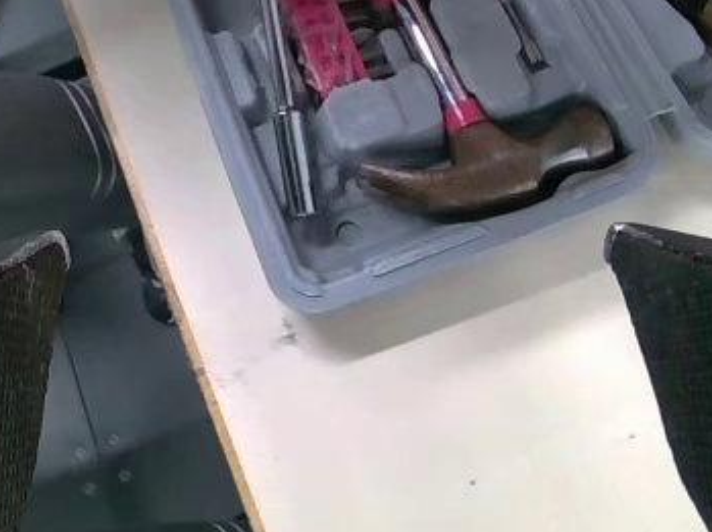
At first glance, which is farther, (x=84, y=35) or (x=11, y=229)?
(x=11, y=229)

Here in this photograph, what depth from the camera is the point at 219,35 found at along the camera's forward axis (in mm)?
257

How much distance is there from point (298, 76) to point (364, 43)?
0.080 feet

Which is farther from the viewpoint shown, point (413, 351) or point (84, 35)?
point (84, 35)

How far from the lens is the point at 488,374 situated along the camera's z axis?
0.793 ft

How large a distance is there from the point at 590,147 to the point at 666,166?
0.03m

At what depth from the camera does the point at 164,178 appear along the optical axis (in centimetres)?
26.1

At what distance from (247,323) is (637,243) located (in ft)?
0.54

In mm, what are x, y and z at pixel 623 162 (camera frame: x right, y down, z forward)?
(77, -31, 238)

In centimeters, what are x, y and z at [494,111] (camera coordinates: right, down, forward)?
(4.2, -4.8, 24.6)

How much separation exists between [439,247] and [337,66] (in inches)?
2.67

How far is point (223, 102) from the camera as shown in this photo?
0.25 metres

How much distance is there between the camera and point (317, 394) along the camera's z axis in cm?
24.3

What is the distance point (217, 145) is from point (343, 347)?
0.07 metres

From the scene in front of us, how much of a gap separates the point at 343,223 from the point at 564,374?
0.08 metres

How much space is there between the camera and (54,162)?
0.41 meters

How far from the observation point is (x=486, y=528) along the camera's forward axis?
23.3cm

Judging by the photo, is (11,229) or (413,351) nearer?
(413,351)

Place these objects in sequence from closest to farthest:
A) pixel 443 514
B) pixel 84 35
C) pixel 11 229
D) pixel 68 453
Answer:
1. pixel 443 514
2. pixel 84 35
3. pixel 11 229
4. pixel 68 453

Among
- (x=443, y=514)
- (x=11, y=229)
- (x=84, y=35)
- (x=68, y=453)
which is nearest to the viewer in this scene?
(x=443, y=514)

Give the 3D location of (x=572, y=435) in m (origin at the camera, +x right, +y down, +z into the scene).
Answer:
(0.060, 0.047, 0.237)

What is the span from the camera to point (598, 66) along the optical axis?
24.4 centimetres

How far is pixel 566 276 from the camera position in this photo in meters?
0.25
